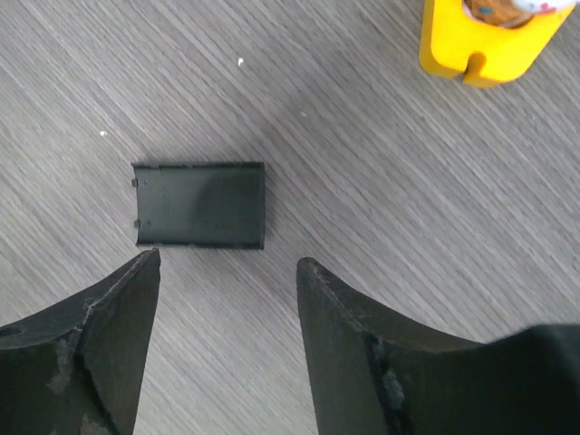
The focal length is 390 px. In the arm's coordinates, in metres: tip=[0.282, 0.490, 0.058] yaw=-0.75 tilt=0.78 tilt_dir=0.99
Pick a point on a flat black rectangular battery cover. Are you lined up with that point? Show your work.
Flat black rectangular battery cover: at (201, 204)
Spot straight below the gripper: (238, 247)
Gap right in the picture ≈ -0.017 m
Gap up in the picture ≈ 0.020 m
Picture right, in the arm's axes = (cos(yaw), sin(yaw)) = (cos(-0.75), sin(-0.75)) = (0.732, -0.682)
Picture up, in the arm's axes = (-sin(yaw), cos(yaw)) = (0.682, 0.732)
Move = gap right × picture right + gap up × picture up = -0.017 × (0.732, -0.682) + 0.020 × (0.682, 0.732) = (0.001, 0.026) m
Target = tip + move = (0.282, 0.490) + (0.001, 0.026) = (0.283, 0.516) m
Length of the move = √(0.001² + 0.026²) = 0.026 m
Lined up (within 0.02 m)? 0.026 ≥ 0.02, so no
